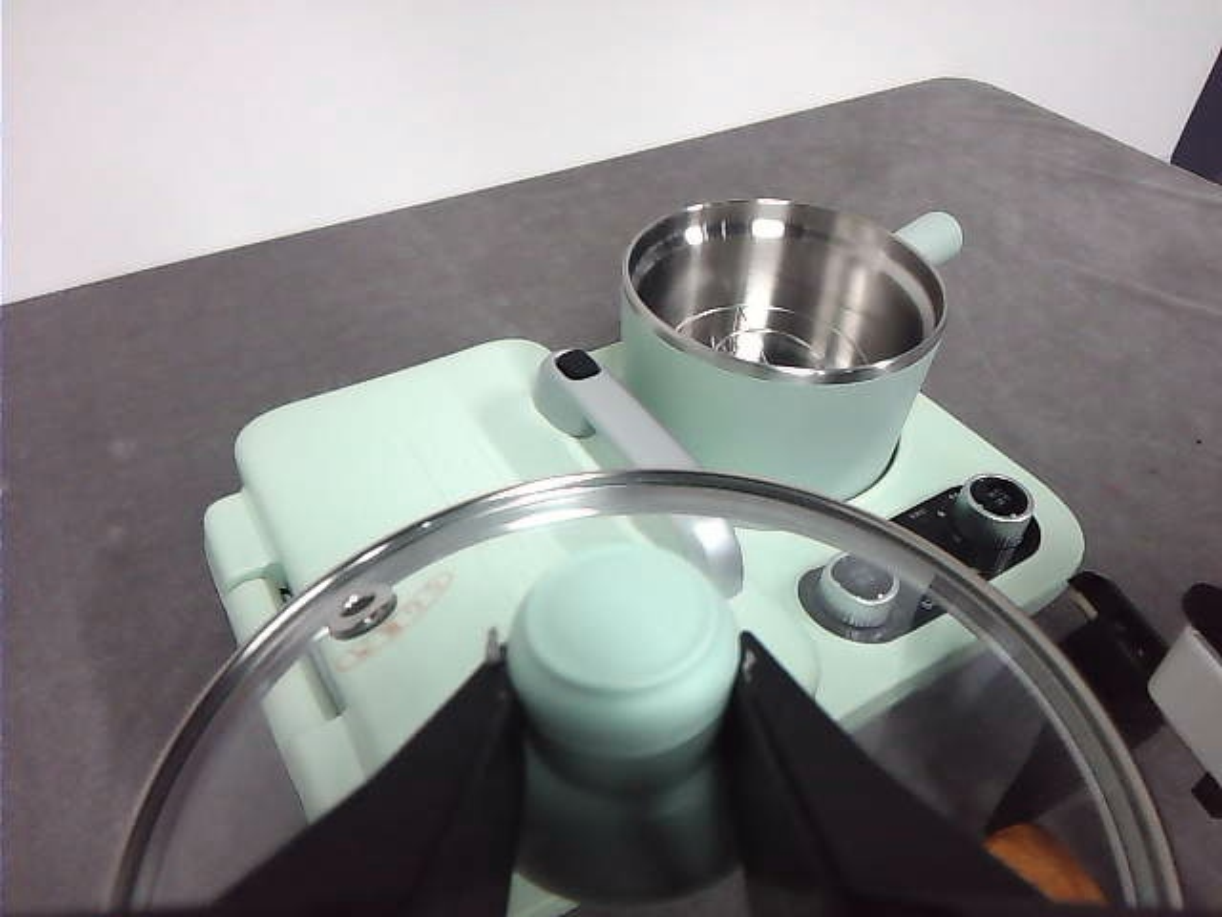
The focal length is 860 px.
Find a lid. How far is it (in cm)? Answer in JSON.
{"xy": [634, 673], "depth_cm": 10.4}
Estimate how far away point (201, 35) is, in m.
0.582
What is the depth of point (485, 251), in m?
0.694
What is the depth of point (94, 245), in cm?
62.5
